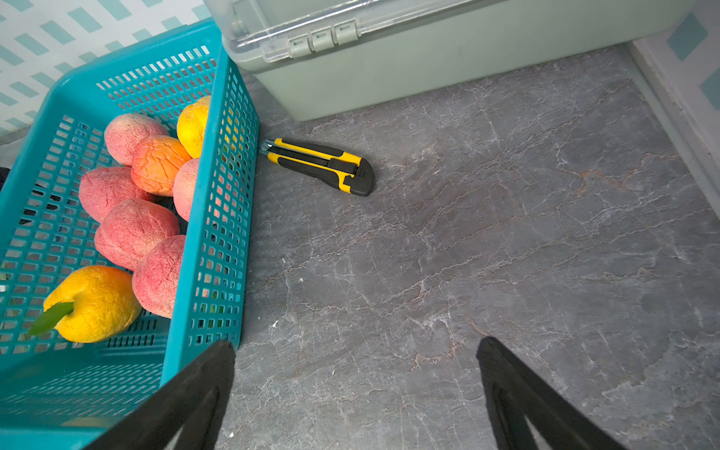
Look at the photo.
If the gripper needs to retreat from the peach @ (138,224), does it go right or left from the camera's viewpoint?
Right.
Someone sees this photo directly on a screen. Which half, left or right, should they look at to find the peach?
Left.
